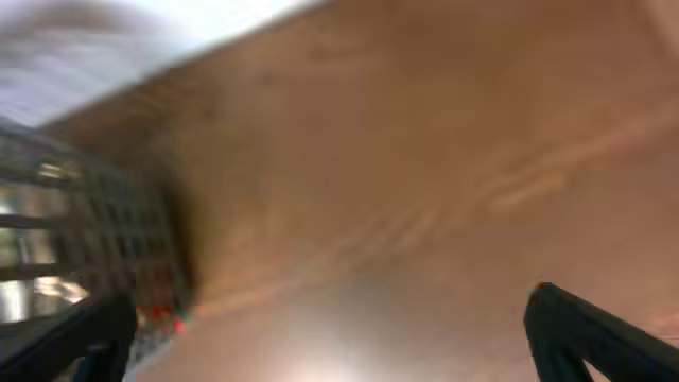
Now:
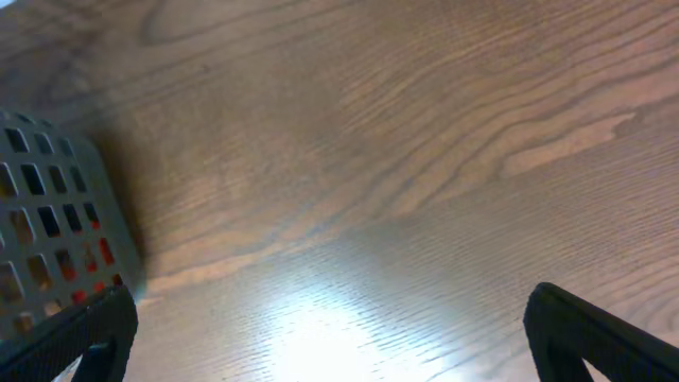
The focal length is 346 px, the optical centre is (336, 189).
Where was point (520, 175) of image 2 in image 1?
[497, 215]
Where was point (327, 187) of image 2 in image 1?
[344, 226]
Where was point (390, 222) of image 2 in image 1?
[396, 254]
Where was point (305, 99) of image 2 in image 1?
[327, 159]
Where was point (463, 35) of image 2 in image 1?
[445, 112]
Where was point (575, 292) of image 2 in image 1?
hidden
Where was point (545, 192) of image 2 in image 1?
[518, 228]
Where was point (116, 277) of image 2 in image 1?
[172, 298]
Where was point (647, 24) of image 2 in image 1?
[578, 104]
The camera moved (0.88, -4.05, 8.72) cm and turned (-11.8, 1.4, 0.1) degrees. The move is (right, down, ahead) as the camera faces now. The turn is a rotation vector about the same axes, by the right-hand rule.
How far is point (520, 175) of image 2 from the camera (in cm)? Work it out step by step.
Same point in image 1: (497, 215)
Lens distortion: small
With the camera's turn undone = (497, 215) rotated by (11.8, -1.4, -0.1) degrees = (488, 143)
Shift in x = 488 - 520 = -32 px
Pixels from centre = 488 - 336 = 152 px
Depth = (focal length · move right - pixels from centre · move ahead) / shift = (346 · 0.88 - 152 · 8.72) / (-32) = (304.48 - 1325.44) / (-32) = -1020.96 / (-32) = 31.9 cm
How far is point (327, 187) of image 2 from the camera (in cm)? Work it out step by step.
Same point in image 1: (344, 226)
Lens distortion: small
With the camera's turn undone = (344, 226) rotated by (11.8, -1.4, -0.1) degrees = (336, 154)
Shift in y = 154 - 187 = -33 px
Pixels from centre = 154 - 189 = -35 px
Depth = (focal length · move down - pixels from centre · move ahead) / shift = (346 · (-4.05) - (-35) · 8.72) / (-33) = (-1401.3 - (-305.2)) / (-33) = -1096.1 / (-33) = 33.2 cm
